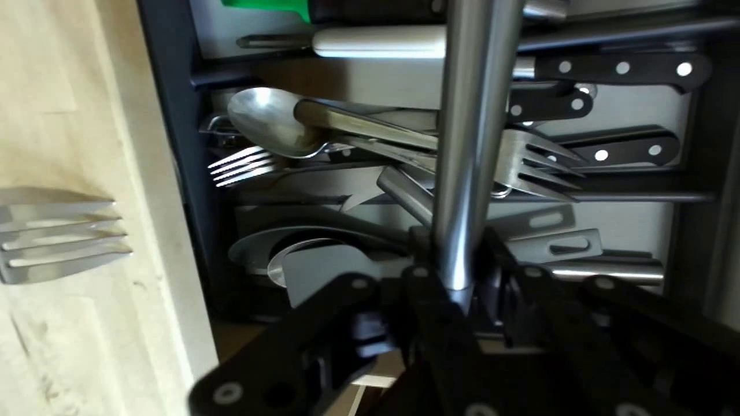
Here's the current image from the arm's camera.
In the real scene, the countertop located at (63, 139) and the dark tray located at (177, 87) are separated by 16cm, point to point.
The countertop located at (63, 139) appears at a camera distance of 21cm.
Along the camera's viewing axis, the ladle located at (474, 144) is 13cm out.
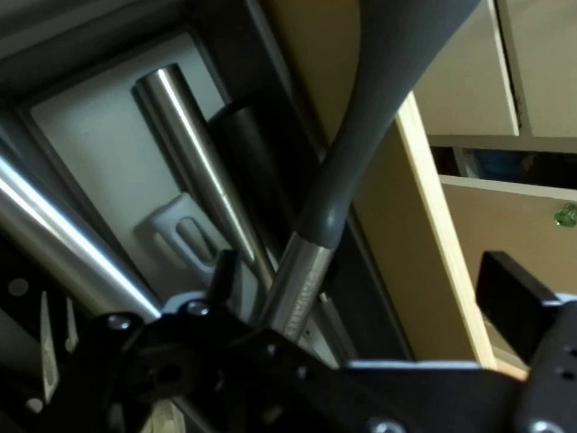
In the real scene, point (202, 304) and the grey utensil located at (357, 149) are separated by 9cm, point to point.
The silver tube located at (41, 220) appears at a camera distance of 14cm.
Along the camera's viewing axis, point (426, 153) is 18cm out.
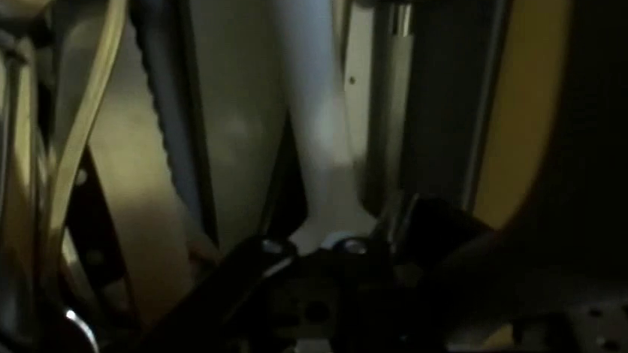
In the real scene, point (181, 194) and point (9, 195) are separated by 6cm, point to point.
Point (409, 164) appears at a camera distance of 24cm.
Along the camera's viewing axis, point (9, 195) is 19cm out.
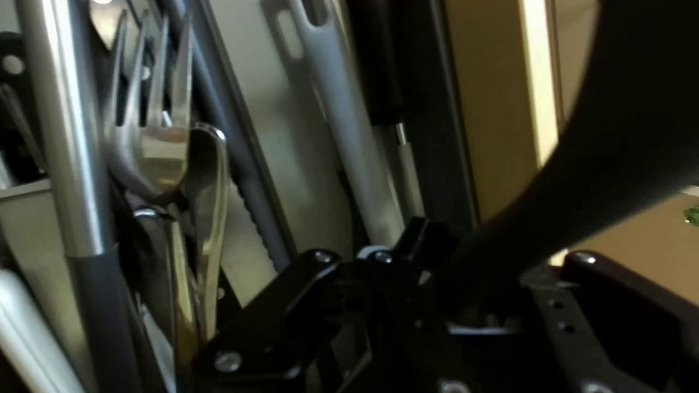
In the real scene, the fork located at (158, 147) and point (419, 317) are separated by 13cm, point to point.
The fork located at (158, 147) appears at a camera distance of 17cm.
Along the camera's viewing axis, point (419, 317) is 9cm out.
